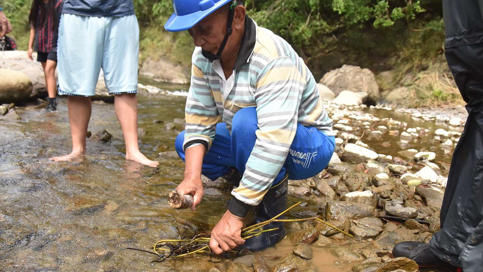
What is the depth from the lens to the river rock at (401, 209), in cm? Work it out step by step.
Edge pixels: (384, 206), (417, 214)
Physical span across the line of sight ≈ 21.4 cm
Span in the image = √((417 - 384)² + (214 - 206)²) = 34 px
Focal length ≈ 400 px
Depth = focal length · physical span / span in the image = 400 · 21.4 / 34 = 251.8 cm
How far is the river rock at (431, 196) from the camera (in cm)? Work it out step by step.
Edge pixels: (415, 193), (443, 193)
Physical span across the line of sight ≈ 19.6 cm
Span in the image = 443 - 415 = 28 px
Depth = focal length · physical span / span in the image = 400 · 19.6 / 28 = 280.0 cm
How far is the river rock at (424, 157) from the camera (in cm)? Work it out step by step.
Edge pixels: (413, 156), (435, 156)
Physical span across the line of sight ≈ 22.6 cm
Span in the image = 435 - 413 = 22 px
Depth = focal length · physical span / span in the image = 400 · 22.6 / 22 = 410.9 cm
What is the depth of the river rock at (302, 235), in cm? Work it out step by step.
Edge pixels: (288, 237), (319, 232)
Physical span across the line of sight ≈ 16.7 cm
Span in the image = √((319 - 288)² + (237 - 232)²) = 31 px
Depth = focal length · physical span / span in the image = 400 · 16.7 / 31 = 215.5 cm
